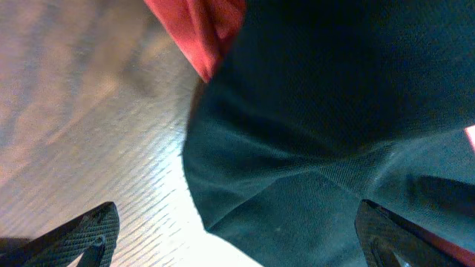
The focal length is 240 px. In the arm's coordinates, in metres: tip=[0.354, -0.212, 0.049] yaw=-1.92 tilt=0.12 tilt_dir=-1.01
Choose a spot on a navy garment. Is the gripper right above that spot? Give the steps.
Navy garment: at (335, 111)
Where the gripper would land: (229, 163)
Offset right in the image ≈ 0.051 m
Offset up in the image ≈ 0.036 m
Image right, in the arm's axes = (cos(yaw), sin(yaw)) = (cos(-1.92), sin(-1.92)) = (-0.342, -0.940)
Image up, in the arm's axes = (-sin(yaw), cos(yaw)) = (0.940, -0.342)
Move = offset right × image right + offset up × image up = 0.051 × (-0.342, -0.940) + 0.036 × (0.940, -0.342) = (0.016, -0.060) m
New position = tip + move = (0.354, -0.212) + (0.016, -0.060) = (0.370, -0.272) m
Length of the move = √(0.016² + (-0.060)²) = 0.062 m
Lined up (within 0.02 m)? 0.062 ≥ 0.02, so no
